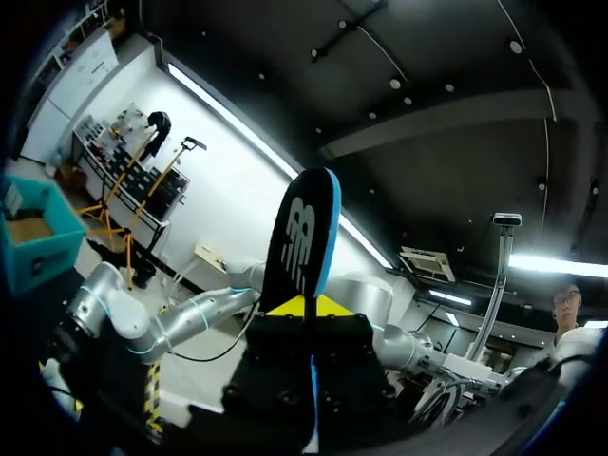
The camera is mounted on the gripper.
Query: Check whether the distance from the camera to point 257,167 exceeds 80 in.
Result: Yes.
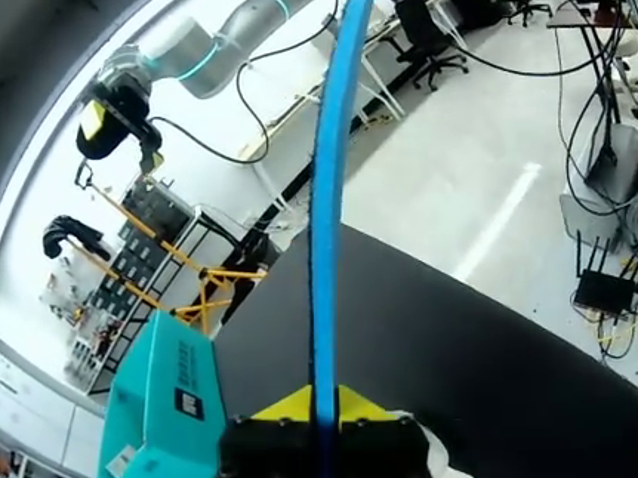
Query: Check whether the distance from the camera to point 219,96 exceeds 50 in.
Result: Yes.
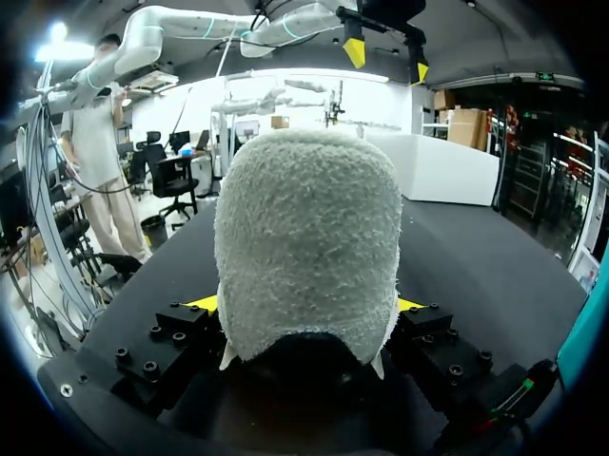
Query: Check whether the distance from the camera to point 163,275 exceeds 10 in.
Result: No.
